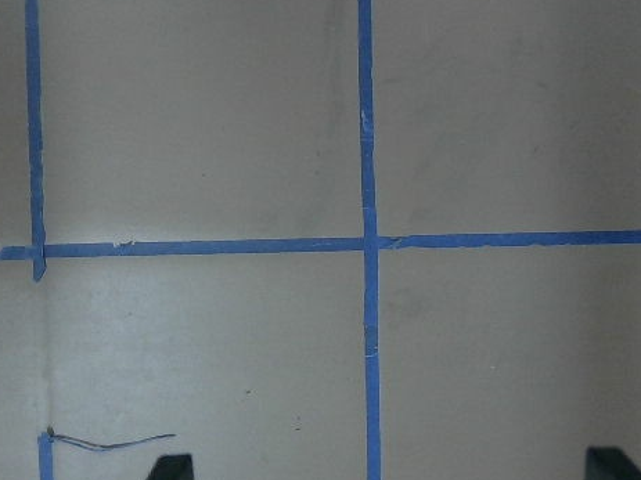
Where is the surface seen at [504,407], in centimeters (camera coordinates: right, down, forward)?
(14.0, 12.7, 48.8)

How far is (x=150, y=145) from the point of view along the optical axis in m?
0.480

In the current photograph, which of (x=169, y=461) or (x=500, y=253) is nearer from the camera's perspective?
(x=169, y=461)

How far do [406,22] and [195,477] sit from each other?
37.7 centimetres

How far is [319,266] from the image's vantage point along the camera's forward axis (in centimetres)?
48.4

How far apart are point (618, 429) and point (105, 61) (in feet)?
1.556

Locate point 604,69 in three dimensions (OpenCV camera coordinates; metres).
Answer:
(0.211, -0.127, 0.473)

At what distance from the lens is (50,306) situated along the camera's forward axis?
48.7cm

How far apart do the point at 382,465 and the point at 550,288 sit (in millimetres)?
185

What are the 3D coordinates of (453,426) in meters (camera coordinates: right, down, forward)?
(0.101, 0.142, 0.489)

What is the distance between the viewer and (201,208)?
1.581 ft

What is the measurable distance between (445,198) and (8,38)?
1.124 feet

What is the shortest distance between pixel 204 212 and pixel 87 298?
10.8cm

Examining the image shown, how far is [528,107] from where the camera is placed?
475mm

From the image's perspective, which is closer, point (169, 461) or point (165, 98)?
point (169, 461)

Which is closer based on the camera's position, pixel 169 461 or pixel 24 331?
pixel 169 461

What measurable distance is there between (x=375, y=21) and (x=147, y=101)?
179mm

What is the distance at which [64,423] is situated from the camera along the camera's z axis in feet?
1.615

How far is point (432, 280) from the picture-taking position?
19.02 inches

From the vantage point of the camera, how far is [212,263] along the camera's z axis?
484 mm

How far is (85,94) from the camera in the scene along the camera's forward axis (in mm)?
478
